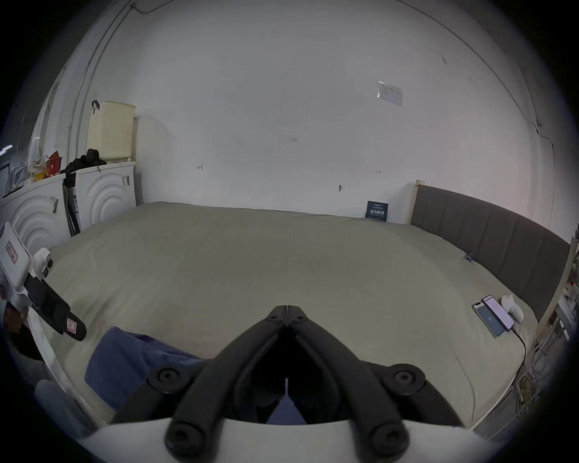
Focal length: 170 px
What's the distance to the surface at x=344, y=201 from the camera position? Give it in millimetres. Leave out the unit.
1127

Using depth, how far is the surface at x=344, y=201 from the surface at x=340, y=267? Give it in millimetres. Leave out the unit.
764

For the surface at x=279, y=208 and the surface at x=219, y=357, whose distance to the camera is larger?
surface at x=279, y=208

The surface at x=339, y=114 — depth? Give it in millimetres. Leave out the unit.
926

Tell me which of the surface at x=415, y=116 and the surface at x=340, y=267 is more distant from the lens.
surface at x=415, y=116

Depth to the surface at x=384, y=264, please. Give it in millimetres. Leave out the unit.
495

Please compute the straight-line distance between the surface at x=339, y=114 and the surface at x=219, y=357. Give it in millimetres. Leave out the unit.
1254

